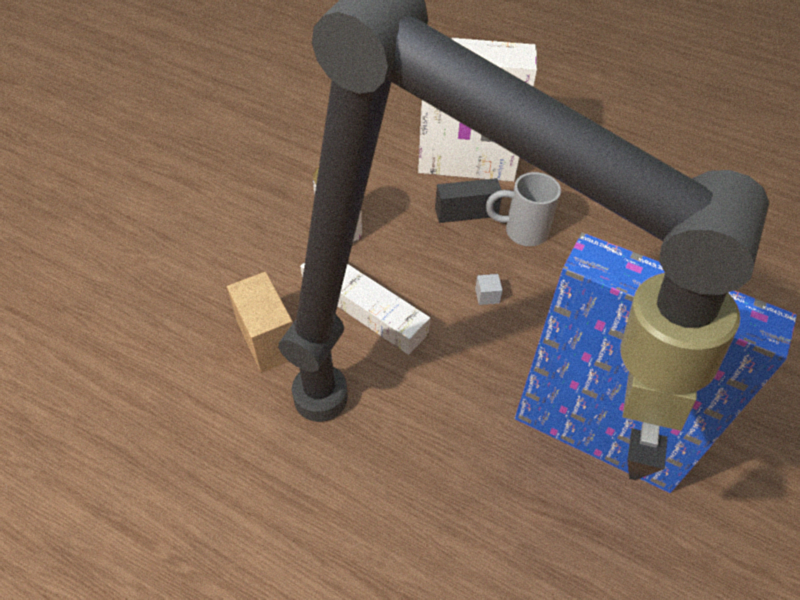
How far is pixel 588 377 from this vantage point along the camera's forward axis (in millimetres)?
720

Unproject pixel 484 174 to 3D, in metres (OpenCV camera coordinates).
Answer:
(0.140, -0.207, 1.120)

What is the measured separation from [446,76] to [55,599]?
67.5 cm

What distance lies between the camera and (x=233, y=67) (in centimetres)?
130.8

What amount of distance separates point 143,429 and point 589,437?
1.783 ft

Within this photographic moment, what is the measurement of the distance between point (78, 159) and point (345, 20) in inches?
35.74

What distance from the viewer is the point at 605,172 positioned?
0.40m

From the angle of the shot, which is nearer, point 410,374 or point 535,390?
point 535,390

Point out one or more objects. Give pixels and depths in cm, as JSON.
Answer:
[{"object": "block", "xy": [465, 200], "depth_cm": 103.3}, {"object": "box", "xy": [260, 318], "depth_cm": 84.3}]

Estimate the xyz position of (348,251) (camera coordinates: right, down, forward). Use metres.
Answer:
(-0.046, -0.043, 0.602)

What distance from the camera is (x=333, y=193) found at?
1.724ft

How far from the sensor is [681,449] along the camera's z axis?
72.9 centimetres

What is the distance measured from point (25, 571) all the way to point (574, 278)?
2.157 ft

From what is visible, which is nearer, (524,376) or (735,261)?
(735,261)

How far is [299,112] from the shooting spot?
1227 mm

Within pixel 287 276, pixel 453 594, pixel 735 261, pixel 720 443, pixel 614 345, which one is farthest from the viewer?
pixel 287 276

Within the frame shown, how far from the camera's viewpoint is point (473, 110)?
40.8cm

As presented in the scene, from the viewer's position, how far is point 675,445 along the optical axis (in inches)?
28.71
